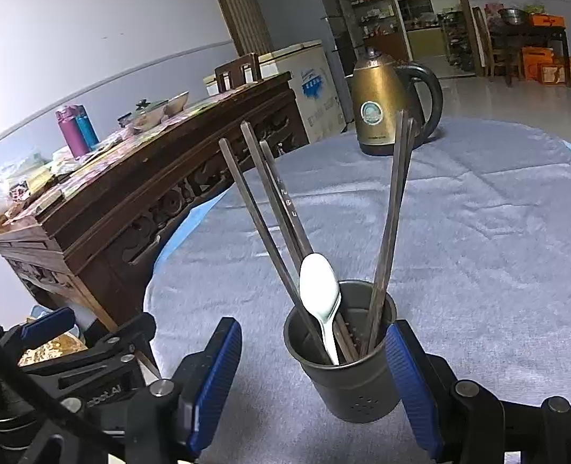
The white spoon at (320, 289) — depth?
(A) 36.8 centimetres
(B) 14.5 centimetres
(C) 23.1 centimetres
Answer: C
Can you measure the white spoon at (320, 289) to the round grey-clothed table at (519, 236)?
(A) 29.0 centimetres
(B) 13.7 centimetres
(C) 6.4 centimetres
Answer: A
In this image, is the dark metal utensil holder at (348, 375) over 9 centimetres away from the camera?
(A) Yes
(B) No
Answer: A
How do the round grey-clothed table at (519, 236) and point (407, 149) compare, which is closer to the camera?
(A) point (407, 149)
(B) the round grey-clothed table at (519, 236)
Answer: A
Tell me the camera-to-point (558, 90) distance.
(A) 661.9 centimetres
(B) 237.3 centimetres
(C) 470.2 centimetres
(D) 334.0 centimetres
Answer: B
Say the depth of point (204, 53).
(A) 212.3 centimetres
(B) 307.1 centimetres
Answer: A
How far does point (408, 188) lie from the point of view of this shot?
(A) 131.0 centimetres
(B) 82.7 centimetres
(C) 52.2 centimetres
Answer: C
